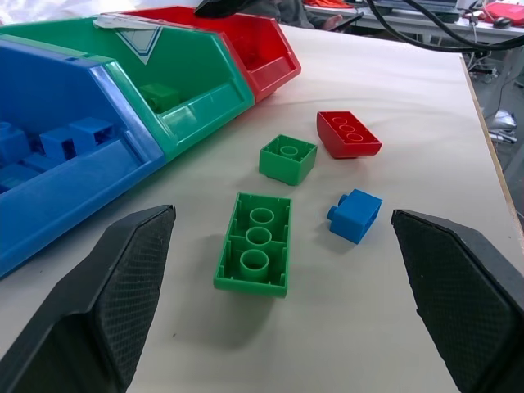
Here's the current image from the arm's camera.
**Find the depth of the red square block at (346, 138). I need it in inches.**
10.1 in

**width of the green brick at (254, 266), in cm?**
3.0 cm

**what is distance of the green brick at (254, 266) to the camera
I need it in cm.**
15.1 cm

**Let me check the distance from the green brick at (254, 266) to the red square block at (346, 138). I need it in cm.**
15.0 cm

